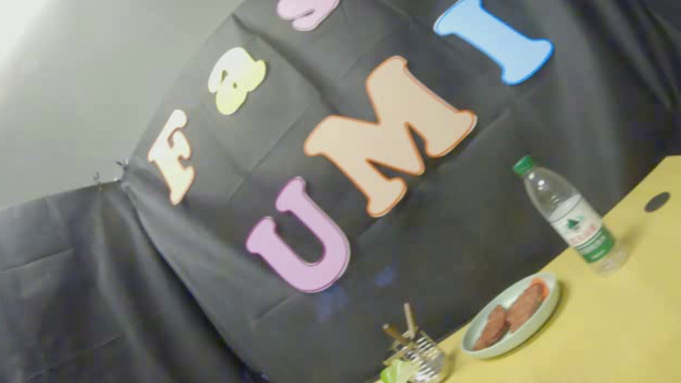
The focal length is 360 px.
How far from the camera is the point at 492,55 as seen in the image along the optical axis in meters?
0.821

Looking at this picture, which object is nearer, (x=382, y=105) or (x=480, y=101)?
(x=480, y=101)

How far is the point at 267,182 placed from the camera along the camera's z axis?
1.115 m

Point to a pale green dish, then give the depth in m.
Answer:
[509, 314], 0.532 m

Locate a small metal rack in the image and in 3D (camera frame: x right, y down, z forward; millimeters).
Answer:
(418, 351), at (135, 328, 572)

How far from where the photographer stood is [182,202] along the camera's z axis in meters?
1.298

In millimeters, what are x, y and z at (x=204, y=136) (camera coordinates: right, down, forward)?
(-503, -246, 1248)

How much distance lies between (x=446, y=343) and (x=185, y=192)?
3.567 ft

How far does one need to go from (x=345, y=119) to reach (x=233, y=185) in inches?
17.92

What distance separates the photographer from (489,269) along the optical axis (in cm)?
82.2

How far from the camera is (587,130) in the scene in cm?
70.5

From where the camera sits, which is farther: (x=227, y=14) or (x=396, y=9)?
(x=227, y=14)

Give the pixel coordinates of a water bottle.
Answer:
[570, 216]

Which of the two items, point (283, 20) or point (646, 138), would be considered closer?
point (646, 138)

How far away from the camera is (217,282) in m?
1.200

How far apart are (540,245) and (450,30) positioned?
70.5cm

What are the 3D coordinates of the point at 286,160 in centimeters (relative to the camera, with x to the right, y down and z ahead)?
(-16.6, -11.1, 108.4)

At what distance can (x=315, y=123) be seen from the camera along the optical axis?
3.421ft

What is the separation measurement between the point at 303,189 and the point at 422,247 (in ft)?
1.295

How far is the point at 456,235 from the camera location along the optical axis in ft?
2.833
